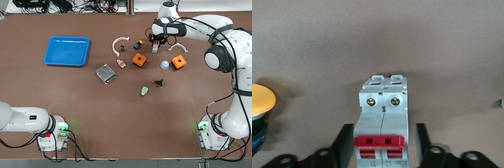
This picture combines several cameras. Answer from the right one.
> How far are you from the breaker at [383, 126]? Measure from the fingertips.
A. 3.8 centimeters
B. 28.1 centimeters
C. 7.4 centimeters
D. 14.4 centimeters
A.
